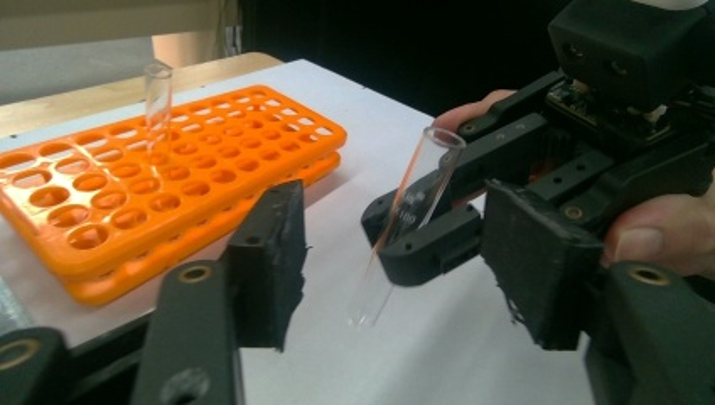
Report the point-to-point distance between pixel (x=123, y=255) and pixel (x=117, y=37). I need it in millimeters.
The estimated distance from pixel (x=117, y=37) to pixel (x=123, y=255) is 1596mm.
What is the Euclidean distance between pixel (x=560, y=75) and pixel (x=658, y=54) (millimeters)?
The actual distance between pixel (x=560, y=75) and pixel (x=658, y=54) is close to 58mm.
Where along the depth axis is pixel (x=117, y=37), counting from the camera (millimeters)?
Relative to the camera, pixel (x=117, y=37) sits at a depth of 1411mm.
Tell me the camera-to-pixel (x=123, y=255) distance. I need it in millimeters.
The distance from the camera to pixel (x=123, y=255) is 204mm.
